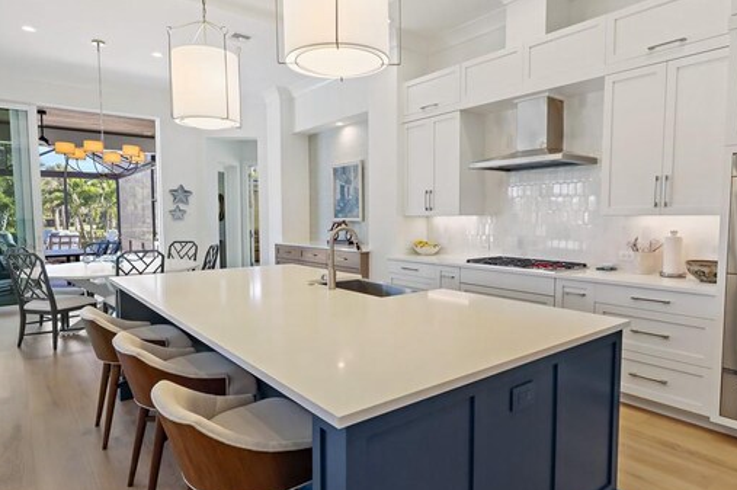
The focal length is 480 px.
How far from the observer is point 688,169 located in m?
2.91

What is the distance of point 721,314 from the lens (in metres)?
2.59

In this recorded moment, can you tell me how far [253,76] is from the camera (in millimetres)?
6516

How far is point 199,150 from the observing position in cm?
775

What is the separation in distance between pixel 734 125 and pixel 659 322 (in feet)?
3.89

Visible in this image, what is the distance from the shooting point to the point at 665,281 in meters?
2.96

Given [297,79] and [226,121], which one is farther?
[297,79]

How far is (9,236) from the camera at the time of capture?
6447mm

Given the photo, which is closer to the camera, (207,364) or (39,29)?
(207,364)

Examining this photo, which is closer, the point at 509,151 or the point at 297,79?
the point at 509,151

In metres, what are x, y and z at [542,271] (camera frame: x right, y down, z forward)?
(1.28, 0.19, 3.47)

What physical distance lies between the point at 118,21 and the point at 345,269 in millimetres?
3365

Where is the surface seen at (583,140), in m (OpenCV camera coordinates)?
(1.72, -0.83, 3.81)

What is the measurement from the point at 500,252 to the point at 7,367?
4.43 meters

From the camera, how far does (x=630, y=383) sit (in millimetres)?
3084

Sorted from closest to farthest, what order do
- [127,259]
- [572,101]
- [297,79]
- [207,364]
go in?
[207,364]
[572,101]
[127,259]
[297,79]

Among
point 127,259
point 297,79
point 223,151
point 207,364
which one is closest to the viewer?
point 207,364

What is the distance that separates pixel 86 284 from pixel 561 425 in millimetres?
5154

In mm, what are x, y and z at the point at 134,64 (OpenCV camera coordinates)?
(-2892, -2226, 6099)

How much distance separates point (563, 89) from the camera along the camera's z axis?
3652 mm

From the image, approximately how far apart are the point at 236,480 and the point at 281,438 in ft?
0.72

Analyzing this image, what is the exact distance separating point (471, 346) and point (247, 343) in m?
0.74

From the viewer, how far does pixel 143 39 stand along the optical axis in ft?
17.4
